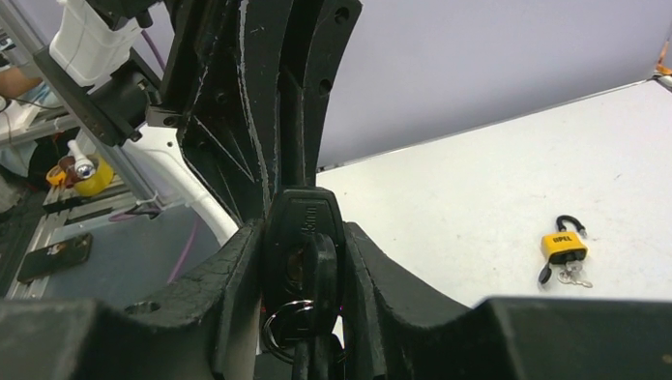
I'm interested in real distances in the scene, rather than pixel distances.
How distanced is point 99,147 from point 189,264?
0.886 ft

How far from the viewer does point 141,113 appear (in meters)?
0.472

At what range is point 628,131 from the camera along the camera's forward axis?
73.7 centimetres

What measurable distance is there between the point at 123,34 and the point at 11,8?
34.3 cm

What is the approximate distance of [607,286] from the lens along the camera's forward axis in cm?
56.7

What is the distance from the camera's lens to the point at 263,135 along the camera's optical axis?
0.172m

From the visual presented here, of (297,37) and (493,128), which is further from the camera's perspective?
(493,128)

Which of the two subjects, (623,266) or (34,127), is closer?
(623,266)

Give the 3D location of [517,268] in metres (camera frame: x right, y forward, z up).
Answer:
(0.255, 0.609, -0.110)

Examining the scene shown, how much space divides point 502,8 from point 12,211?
270.9 cm

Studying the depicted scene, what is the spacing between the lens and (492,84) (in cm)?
81.0

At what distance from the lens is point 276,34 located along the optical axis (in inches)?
6.53

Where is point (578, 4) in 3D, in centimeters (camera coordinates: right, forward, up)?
(41.0, 72.3, 31.5)

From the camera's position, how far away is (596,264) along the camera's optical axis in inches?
23.26

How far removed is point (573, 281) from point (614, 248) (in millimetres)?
80

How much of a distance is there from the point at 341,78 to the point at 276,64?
59.4 cm

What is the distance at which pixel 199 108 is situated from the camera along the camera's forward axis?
0.190 m

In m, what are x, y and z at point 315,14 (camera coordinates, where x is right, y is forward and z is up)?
(-0.009, 0.175, 0.074)

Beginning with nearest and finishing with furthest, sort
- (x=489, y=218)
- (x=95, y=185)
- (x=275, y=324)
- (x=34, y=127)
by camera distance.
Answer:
(x=275, y=324) < (x=489, y=218) < (x=95, y=185) < (x=34, y=127)

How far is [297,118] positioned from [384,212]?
0.558m

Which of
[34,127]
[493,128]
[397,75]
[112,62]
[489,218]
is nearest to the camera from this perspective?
[112,62]

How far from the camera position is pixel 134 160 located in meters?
0.783

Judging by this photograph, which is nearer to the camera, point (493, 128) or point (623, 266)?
point (623, 266)
